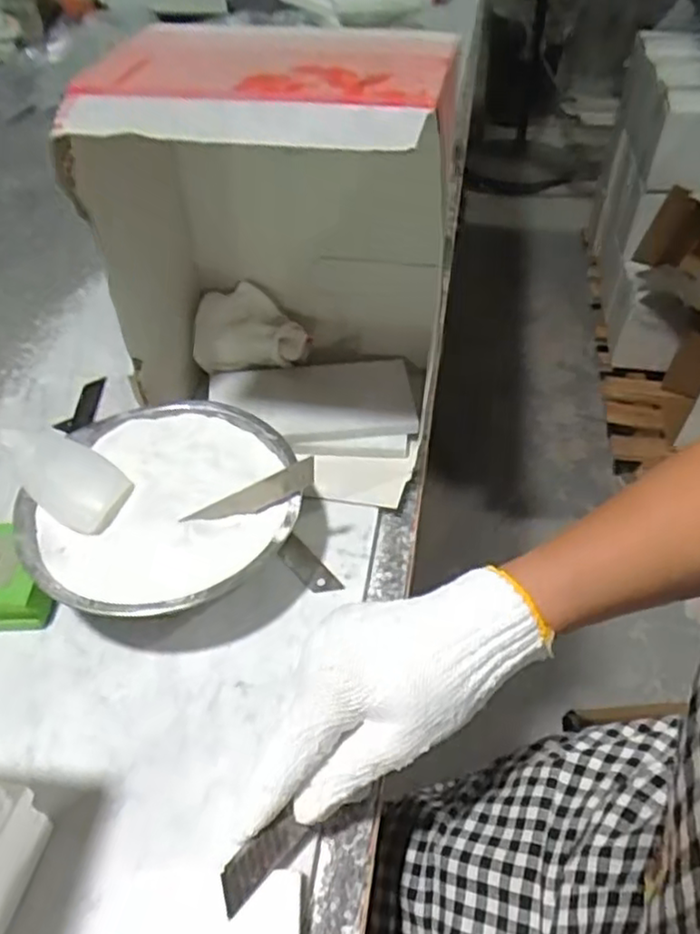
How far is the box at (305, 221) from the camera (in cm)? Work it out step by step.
Endpoints: (320, 27), (323, 499)
True size ≈ 30.5 cm
Apparent size = √((323 − 320)² + (499 − 27)²) = 472 px
Focal length ≈ 700 px
Distance = focal length × true size ÷ apparent size = 700 × 30.5 ÷ 472 = 45.2 cm
